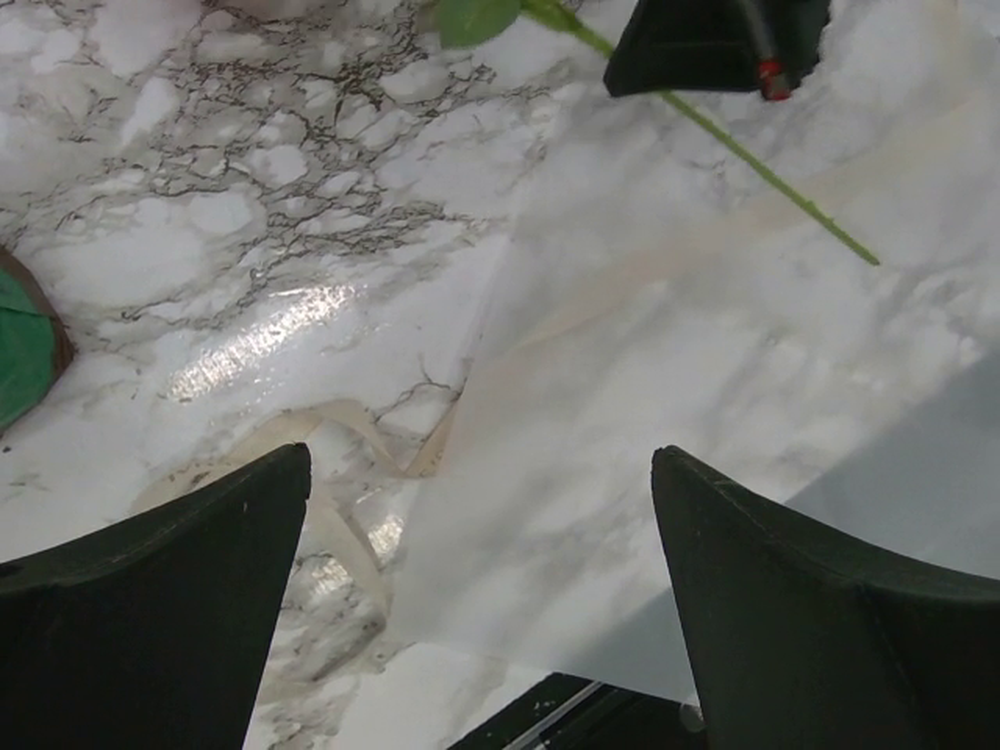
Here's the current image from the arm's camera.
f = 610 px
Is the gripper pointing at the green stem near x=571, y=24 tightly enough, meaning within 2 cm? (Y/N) N
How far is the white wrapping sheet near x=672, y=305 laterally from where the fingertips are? right 11.9 cm
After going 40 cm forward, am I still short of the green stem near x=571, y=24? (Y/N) N
